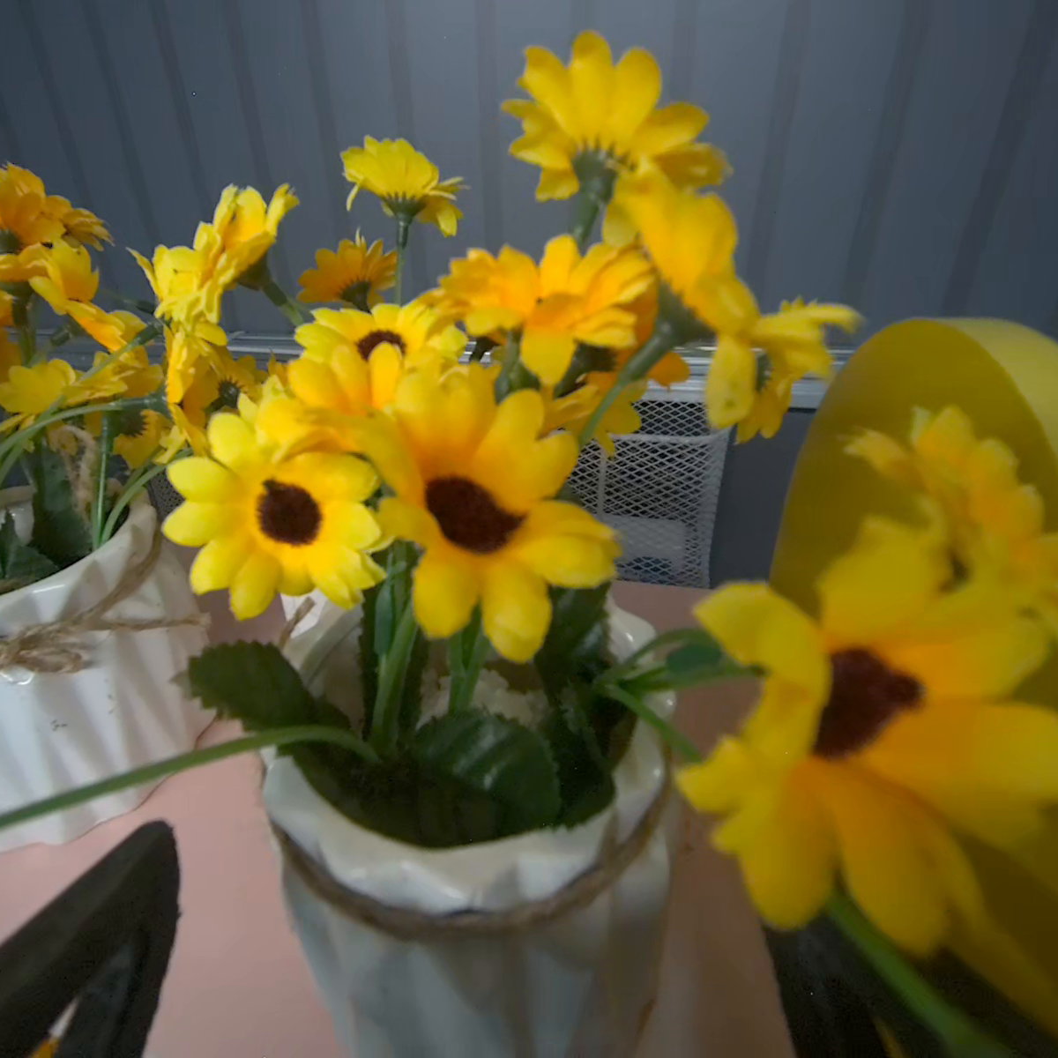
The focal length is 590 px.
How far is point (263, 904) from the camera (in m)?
0.173
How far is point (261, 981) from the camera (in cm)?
15.6
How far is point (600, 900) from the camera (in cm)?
9.2
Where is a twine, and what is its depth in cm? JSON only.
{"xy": [45, 648], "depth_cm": 16.6}
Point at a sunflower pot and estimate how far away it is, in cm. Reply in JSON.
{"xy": [497, 975], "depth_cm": 9.2}
